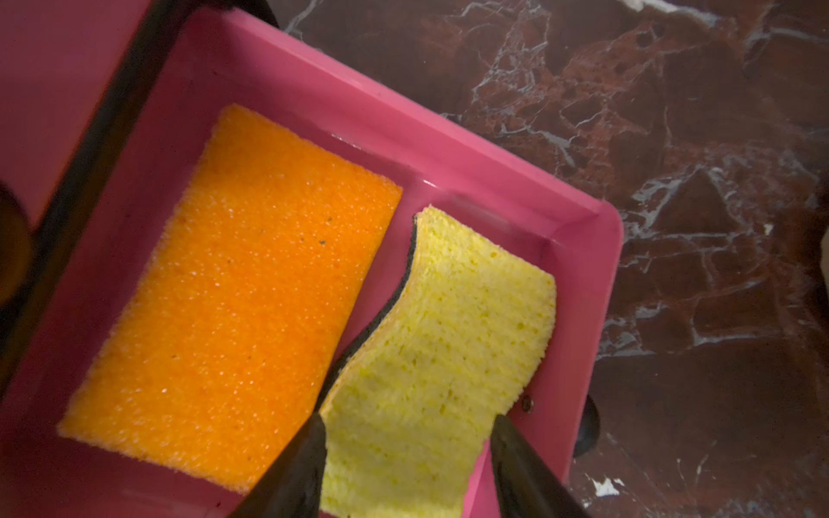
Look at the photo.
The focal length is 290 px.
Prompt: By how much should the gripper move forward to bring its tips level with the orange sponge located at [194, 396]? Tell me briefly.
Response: Around 0.7 centimetres to go.

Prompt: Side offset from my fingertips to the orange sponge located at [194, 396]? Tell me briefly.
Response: 7.3 centimetres to the left.

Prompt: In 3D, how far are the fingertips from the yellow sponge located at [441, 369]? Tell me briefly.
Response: 2.5 centimetres from the fingertips.

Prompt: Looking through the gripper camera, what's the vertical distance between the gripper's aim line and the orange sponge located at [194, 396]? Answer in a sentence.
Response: Shift 0.4 centimetres up to line up.

